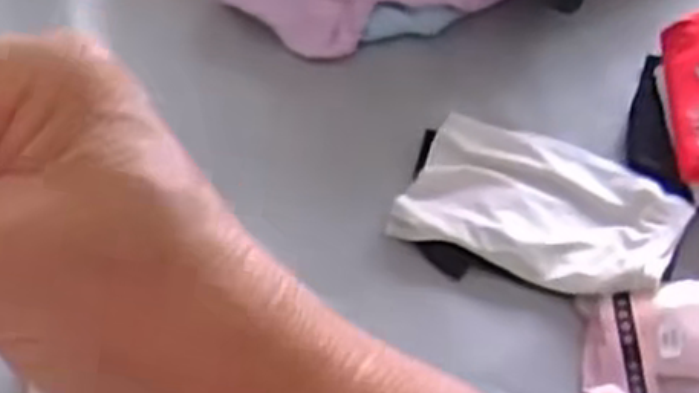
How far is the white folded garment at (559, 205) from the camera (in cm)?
107.5
